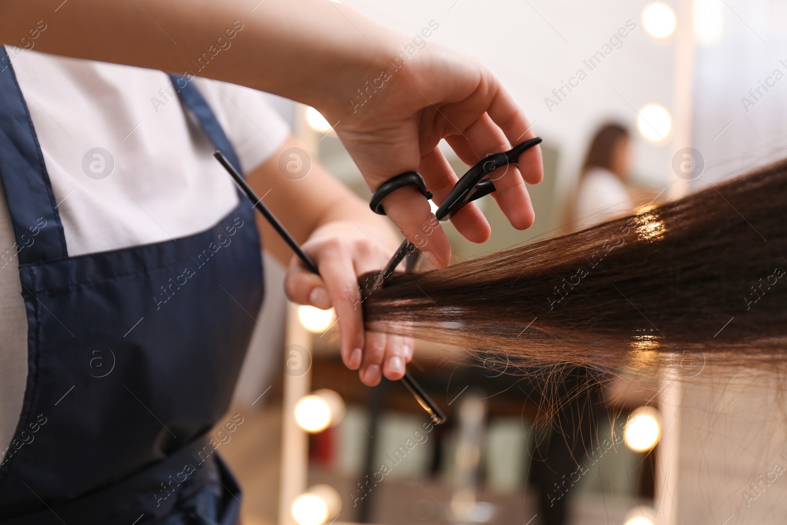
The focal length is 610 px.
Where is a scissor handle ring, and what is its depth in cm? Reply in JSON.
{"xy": [395, 186], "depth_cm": 32.4}
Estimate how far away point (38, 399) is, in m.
0.334
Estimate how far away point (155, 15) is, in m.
0.245
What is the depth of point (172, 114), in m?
0.437
